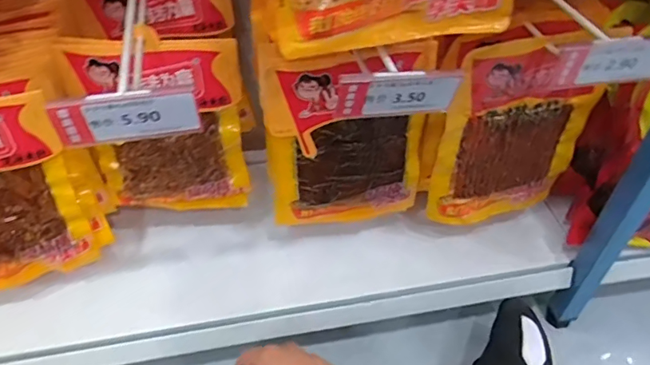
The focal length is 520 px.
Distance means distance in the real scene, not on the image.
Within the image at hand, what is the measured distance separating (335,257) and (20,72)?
1.369 ft

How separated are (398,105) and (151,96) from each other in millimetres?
187

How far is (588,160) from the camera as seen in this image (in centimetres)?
69.7

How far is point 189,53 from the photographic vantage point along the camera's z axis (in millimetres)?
507

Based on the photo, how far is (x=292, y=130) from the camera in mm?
535

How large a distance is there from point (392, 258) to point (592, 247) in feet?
0.858

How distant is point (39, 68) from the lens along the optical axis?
1.618 feet

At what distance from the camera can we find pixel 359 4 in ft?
1.235

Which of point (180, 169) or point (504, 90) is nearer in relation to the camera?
point (504, 90)

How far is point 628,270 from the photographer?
72.2cm

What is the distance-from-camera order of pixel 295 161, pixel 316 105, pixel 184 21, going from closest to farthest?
pixel 316 105 < pixel 295 161 < pixel 184 21

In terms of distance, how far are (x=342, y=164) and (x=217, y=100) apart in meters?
0.154

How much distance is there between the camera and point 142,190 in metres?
0.613

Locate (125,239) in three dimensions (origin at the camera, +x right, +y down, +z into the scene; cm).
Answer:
(-26.6, 7.6, 69.1)

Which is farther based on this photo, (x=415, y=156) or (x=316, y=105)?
(x=415, y=156)

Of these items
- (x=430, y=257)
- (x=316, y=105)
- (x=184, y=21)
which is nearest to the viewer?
(x=316, y=105)

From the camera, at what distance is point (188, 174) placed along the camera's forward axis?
0.600m

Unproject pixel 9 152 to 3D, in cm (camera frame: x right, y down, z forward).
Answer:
(-29.2, -2.7, 48.0)

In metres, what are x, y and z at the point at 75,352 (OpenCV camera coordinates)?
(-0.286, 0.195, 0.593)

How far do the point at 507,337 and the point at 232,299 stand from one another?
33.7 centimetres

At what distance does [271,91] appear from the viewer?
0.503 metres

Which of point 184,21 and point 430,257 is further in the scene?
point 430,257

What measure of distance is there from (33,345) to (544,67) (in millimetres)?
637
